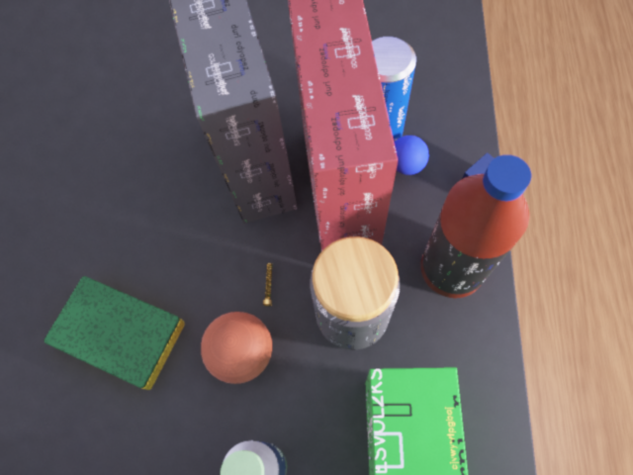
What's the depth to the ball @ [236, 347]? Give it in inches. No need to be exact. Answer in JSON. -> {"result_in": 19}
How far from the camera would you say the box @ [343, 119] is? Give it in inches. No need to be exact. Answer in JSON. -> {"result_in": 15}
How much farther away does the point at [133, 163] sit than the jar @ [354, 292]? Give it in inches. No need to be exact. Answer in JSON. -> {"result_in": 8}
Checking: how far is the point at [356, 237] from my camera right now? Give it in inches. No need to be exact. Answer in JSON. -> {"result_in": 17}
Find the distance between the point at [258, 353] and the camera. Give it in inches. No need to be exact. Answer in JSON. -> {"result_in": 19}
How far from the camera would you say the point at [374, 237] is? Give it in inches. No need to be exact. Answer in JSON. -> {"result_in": 20}
